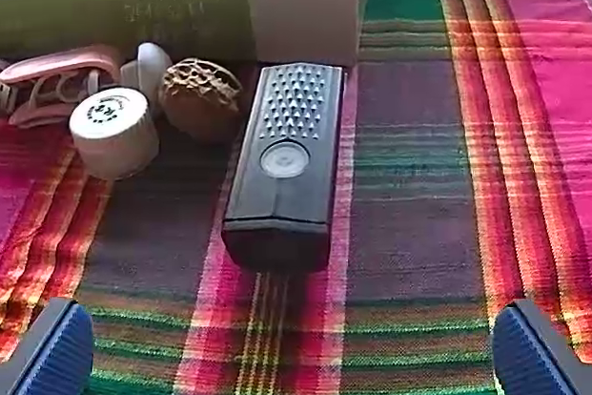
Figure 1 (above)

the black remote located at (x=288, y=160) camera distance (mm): 155
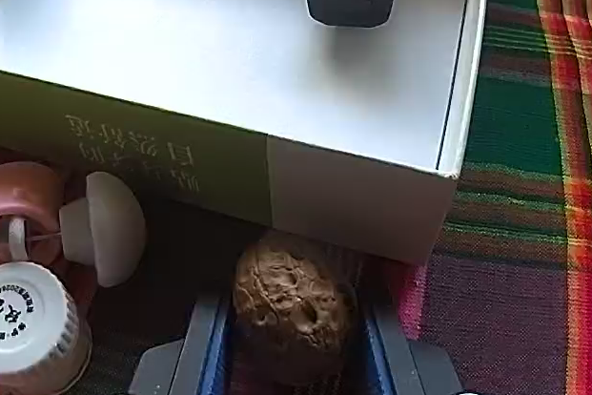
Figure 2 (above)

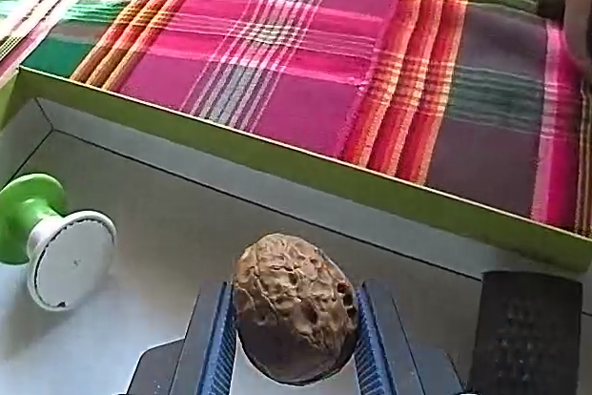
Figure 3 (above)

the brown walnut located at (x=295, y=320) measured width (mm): 23
